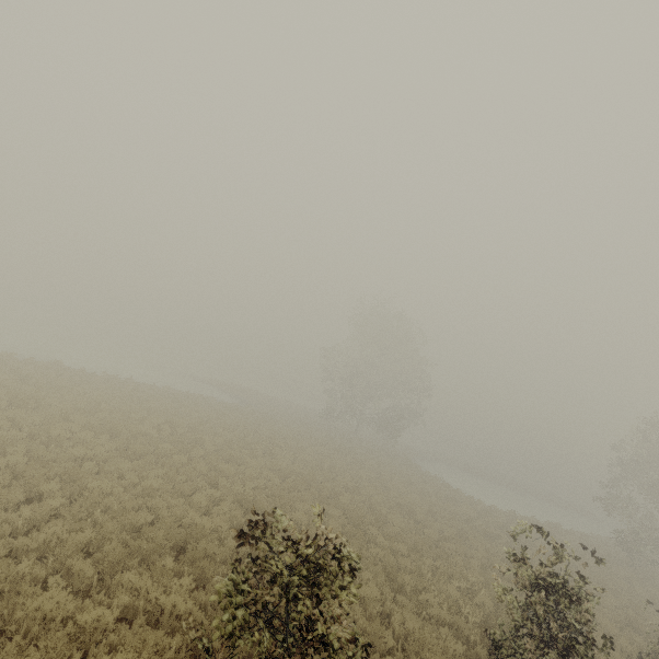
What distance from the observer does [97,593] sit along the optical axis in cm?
734

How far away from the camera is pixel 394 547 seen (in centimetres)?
1412

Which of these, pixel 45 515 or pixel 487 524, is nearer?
pixel 45 515

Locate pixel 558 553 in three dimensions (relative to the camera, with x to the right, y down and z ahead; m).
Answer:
(5.38, 5.26, 8.25)

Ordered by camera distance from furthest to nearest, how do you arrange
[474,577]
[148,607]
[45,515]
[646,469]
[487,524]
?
1. [646,469]
2. [487,524]
3. [474,577]
4. [45,515]
5. [148,607]

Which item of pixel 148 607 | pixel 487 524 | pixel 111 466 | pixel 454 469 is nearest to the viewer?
pixel 148 607

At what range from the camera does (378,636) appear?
27.4 feet

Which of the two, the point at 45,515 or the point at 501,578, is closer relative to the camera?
the point at 45,515

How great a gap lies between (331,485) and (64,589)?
14941 millimetres

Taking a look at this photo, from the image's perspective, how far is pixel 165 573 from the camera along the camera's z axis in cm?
867

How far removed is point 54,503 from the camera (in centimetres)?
894

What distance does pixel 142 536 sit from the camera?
29.4 feet

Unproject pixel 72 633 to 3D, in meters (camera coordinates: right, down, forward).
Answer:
(-4.04, 4.79, 5.58)

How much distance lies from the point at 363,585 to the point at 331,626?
6022mm

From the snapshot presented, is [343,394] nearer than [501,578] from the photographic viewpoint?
No

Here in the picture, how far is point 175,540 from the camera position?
383 inches

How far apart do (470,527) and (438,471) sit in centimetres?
2708
